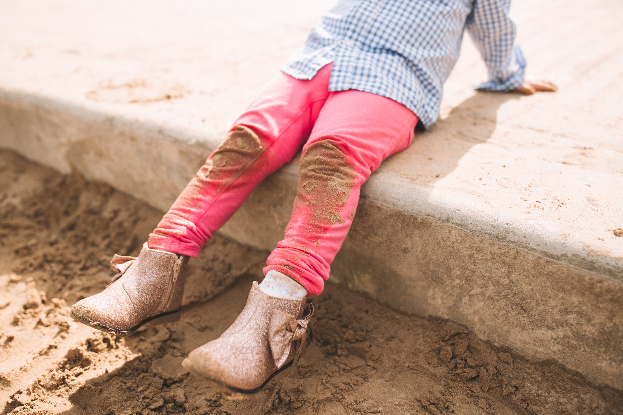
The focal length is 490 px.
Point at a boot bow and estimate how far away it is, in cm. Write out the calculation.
Pixel: (286, 333)
Edges: (274, 363), (310, 303)
Size in the image = sqrt((310 - 274)**2 + (363 - 303)**2) = 70 px
Physical size ~ 7.5 cm
Depth = focal length * physical size / size in the image = 490 * 7.5 / 70 = 52.5 cm
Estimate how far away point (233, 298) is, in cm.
74.6
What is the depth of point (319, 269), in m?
0.541
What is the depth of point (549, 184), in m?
0.623
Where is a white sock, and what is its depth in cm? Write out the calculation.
Pixel: (281, 286)
Edges: (261, 281), (306, 294)
Size in the image = sqrt((306 - 261)**2 + (294 - 281)**2) = 47 px
Physical size ~ 5.1 cm
Depth = focal length * physical size / size in the image = 490 * 5.1 / 47 = 53.2 cm
